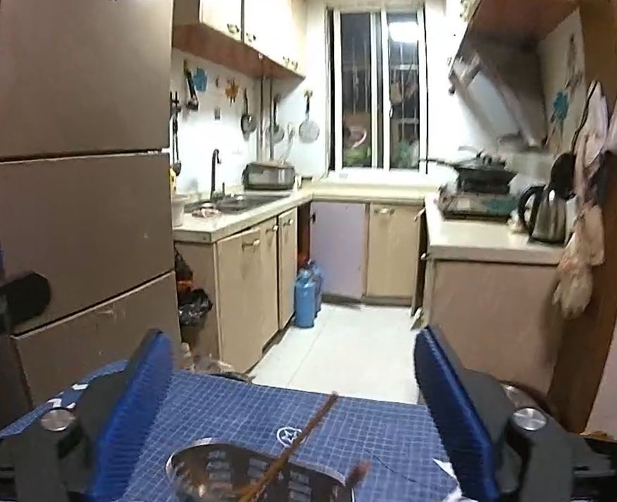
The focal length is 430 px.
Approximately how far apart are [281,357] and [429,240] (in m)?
1.181

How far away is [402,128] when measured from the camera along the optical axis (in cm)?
328.6

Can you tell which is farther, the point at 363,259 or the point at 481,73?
the point at 363,259

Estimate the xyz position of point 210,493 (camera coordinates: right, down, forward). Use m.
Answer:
(-0.089, 0.232, 0.357)

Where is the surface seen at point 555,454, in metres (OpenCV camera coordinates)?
(0.051, 0.043, 0.071)

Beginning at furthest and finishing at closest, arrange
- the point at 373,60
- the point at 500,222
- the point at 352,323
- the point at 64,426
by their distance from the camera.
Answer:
1. the point at 373,60
2. the point at 352,323
3. the point at 500,222
4. the point at 64,426

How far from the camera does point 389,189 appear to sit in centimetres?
299.6

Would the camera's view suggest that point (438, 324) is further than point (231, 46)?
No

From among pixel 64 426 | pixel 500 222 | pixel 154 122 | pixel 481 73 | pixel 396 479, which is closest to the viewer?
pixel 64 426

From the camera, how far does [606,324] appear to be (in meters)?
1.056

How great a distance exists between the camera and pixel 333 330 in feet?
8.776

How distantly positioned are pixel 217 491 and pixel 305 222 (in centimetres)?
265.9

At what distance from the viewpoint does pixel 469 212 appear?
1.899 meters

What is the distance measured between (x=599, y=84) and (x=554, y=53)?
0.616m

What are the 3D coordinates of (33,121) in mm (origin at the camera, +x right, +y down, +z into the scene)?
(-540, -245, 697)

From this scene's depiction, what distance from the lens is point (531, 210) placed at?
145.1 centimetres

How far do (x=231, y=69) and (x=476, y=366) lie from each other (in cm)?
242.9

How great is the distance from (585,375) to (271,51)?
7.670ft

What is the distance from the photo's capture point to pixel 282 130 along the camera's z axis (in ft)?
10.947

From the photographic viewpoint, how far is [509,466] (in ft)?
0.245

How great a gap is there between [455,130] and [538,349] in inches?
82.42

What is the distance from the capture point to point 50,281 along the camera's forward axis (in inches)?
31.11
